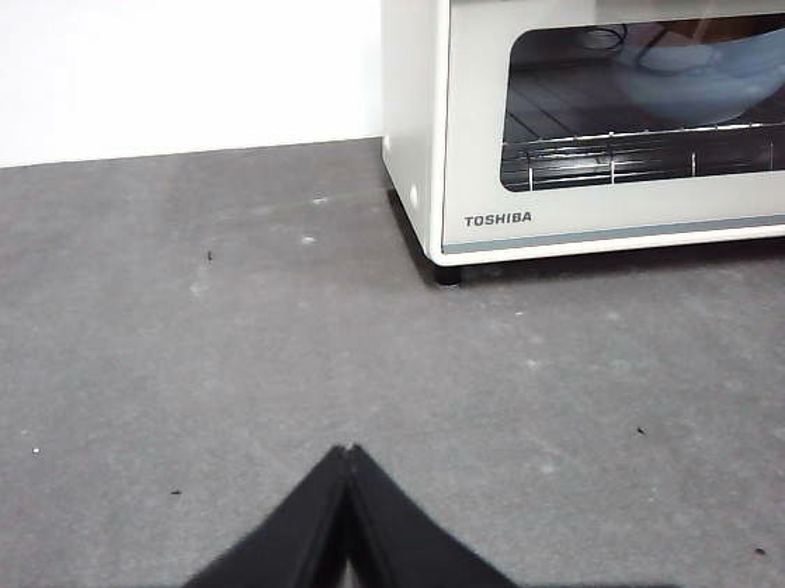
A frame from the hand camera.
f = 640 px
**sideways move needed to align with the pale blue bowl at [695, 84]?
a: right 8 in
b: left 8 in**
a: right 8 in

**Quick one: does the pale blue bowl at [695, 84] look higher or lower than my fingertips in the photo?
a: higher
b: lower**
a: higher

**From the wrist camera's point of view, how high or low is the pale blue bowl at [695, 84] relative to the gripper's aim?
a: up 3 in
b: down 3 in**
a: up 3 in

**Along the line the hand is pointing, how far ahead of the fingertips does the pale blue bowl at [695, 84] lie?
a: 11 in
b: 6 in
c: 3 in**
a: 11 in

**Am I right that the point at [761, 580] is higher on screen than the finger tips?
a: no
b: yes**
a: no

